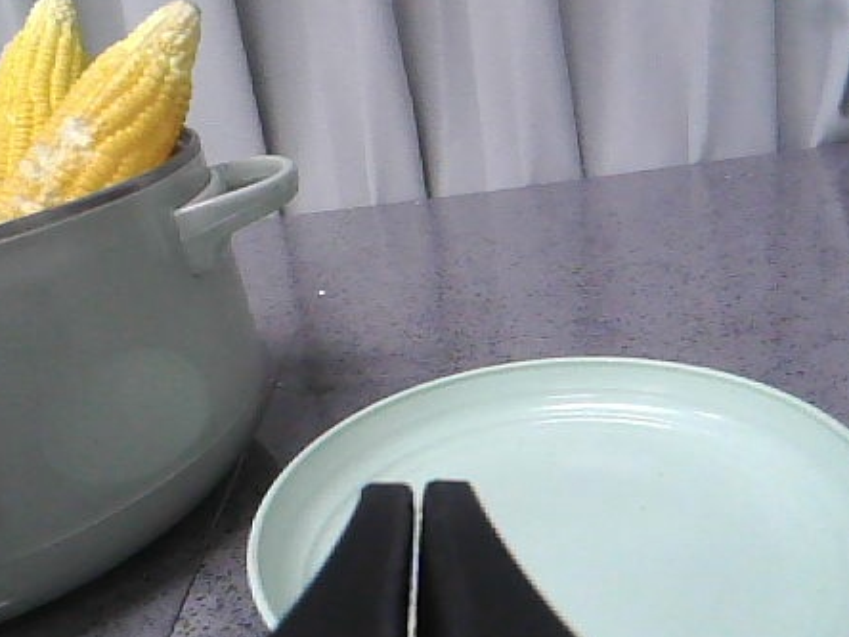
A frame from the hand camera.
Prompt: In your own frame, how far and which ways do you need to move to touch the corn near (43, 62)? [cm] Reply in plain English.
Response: 16.4 cm left, 2.3 cm up and 34.0 cm forward in the gripper frame.

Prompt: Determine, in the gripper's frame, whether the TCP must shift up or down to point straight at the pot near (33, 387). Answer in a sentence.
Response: In gripper coordinates, the vertical direction toward the pot near (33, 387) is down.

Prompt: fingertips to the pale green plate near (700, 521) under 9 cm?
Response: No

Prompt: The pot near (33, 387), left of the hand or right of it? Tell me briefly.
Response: Left.

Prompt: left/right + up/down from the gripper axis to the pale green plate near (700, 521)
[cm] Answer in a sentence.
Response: The in-plane displacement from the gripper axis to the pale green plate near (700, 521) amounts to 9.4 cm right and 10.4 cm down.

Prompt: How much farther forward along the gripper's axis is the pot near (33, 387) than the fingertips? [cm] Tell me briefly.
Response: Estimated 16.0 cm.

